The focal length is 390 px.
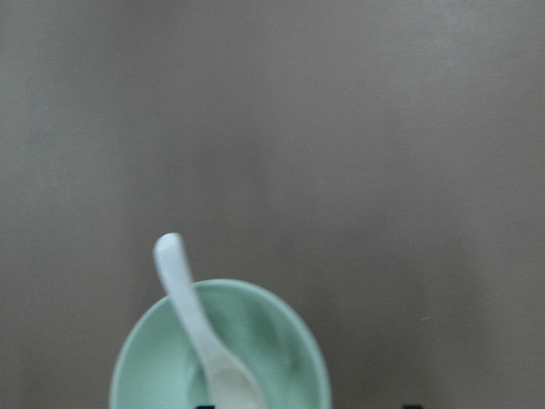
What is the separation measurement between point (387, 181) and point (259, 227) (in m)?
0.10

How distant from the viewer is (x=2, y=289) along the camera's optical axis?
0.35 m

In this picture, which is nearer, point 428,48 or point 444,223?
point 444,223

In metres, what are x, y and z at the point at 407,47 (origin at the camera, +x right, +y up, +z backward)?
(0.102, 0.118, -0.299)

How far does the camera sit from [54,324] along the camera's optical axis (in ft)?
1.08

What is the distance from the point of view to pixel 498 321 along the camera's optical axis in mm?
244

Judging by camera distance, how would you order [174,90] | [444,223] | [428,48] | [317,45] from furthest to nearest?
[174,90] > [317,45] > [428,48] > [444,223]

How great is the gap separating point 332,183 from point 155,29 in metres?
0.23

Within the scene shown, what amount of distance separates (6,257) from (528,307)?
0.42 m

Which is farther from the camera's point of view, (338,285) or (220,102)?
(220,102)

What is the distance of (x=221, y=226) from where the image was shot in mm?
308

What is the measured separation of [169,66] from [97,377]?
0.27 meters

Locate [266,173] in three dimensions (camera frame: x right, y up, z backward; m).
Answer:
(-0.005, 0.023, -0.307)

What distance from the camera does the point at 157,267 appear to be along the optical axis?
31.5cm

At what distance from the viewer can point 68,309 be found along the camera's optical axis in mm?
330

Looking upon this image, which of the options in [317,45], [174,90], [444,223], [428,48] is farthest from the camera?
[174,90]

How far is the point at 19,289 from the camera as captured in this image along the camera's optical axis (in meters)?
0.35

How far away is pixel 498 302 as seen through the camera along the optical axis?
0.25 metres

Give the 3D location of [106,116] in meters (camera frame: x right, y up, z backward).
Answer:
(-0.153, 0.080, -0.362)

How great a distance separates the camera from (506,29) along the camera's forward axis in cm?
28.2

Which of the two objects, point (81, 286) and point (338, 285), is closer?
point (338, 285)

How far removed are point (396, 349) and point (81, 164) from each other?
30.4 cm

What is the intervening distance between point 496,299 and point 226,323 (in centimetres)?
17.6
